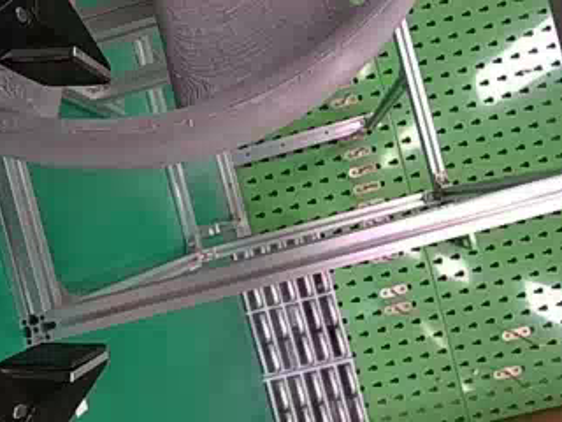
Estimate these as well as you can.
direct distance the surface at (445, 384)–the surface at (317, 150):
75.7 cm
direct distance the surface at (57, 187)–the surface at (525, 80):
117.5 cm
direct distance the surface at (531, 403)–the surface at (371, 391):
45.1 cm
